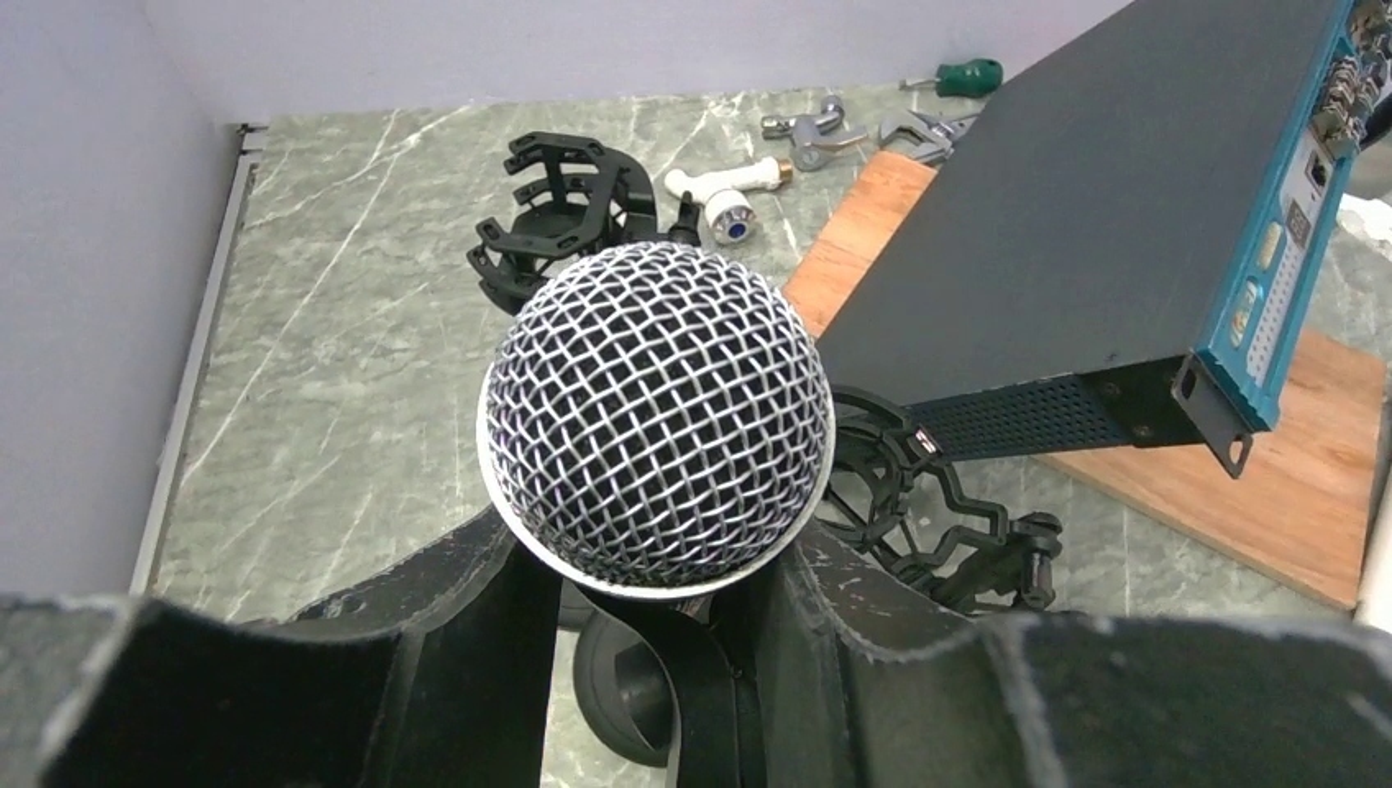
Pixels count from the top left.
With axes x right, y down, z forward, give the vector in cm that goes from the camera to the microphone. -0.5, 0.3, 9.4
